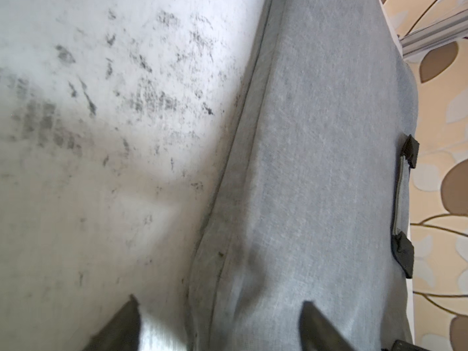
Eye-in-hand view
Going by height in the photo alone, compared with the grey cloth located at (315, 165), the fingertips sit lower.
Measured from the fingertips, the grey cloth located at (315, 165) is 10.0 centimetres away.
